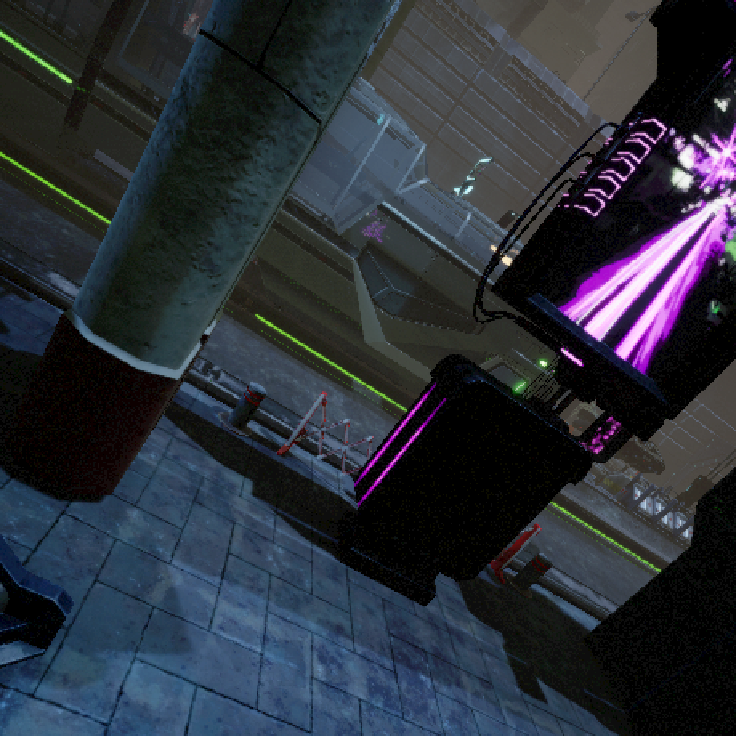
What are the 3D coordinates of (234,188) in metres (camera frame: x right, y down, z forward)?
(-0.76, -0.98, 2.91)

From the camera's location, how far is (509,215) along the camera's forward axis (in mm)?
17995

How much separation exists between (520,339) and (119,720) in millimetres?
13112

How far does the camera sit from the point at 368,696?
3.66 meters

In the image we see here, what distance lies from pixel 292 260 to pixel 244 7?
405 inches

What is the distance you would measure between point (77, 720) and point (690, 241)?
5.31 m

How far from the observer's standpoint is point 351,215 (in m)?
15.1

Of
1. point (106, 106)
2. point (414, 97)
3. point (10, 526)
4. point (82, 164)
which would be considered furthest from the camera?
point (414, 97)

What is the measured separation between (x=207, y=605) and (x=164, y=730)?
0.96 meters

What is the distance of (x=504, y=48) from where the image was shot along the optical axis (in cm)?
2836

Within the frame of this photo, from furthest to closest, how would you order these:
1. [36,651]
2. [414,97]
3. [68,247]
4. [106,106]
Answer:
[414,97], [106,106], [68,247], [36,651]

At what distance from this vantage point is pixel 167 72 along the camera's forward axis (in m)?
26.4

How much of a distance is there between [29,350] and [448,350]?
35.4 ft

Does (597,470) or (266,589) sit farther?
(597,470)

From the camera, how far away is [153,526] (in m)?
3.74

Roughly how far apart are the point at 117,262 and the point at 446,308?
11291 millimetres

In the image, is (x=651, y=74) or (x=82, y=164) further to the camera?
(x=651, y=74)

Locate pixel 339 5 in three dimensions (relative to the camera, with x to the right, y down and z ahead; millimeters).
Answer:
(-164, -1767, 2730)

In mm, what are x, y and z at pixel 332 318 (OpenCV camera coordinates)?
(-1008, -1253, 13779)

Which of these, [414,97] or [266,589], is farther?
[414,97]

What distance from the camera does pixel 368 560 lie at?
497 cm

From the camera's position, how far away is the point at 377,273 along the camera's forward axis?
1324 cm

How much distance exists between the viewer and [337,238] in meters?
12.8
